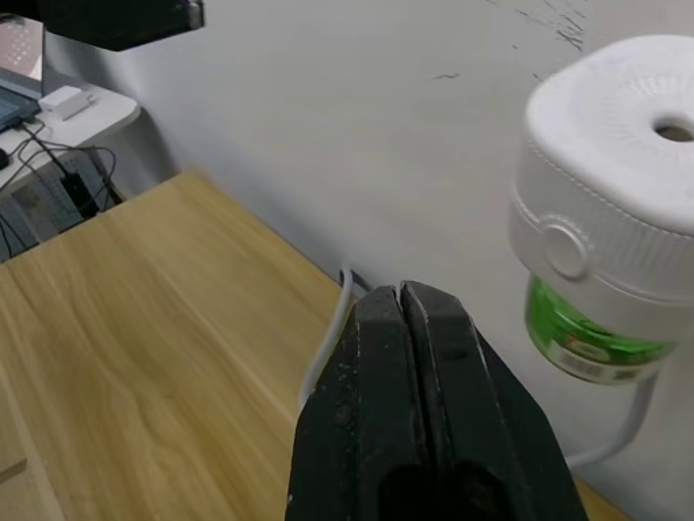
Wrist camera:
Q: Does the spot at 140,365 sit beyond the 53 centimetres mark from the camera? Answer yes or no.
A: no
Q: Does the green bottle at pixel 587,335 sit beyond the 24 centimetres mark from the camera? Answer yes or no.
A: no
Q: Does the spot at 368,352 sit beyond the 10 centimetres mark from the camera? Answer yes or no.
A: no
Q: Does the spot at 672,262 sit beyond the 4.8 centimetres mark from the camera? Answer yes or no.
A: yes
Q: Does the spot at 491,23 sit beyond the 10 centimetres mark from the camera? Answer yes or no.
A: yes
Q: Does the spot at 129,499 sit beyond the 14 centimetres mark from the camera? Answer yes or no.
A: yes
